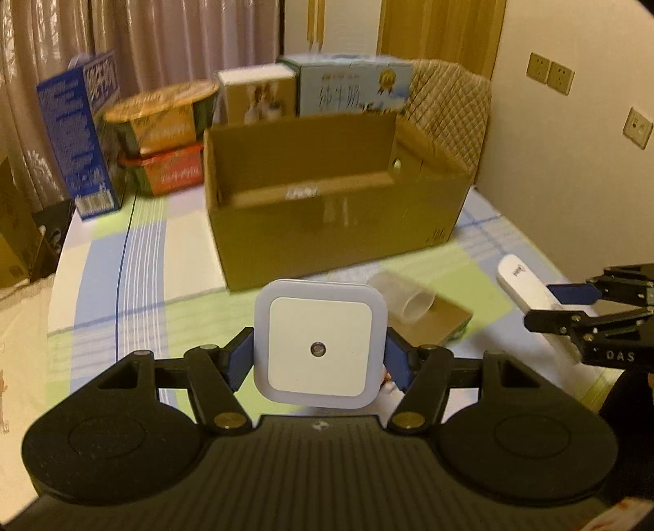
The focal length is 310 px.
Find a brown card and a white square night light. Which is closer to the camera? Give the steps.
Brown card: pixel (448, 325), depth ≈ 30.4 cm
White square night light: pixel (320, 327), depth ≈ 13.2 cm
Compare the depths: 13.2 < 30.4
Closer: white square night light
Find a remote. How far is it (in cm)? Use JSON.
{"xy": [519, 282], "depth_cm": 21.0}
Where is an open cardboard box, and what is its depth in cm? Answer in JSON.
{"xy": [327, 237], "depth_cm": 34.8}
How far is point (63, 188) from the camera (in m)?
1.146
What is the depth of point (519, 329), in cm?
33.7
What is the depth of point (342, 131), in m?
0.481
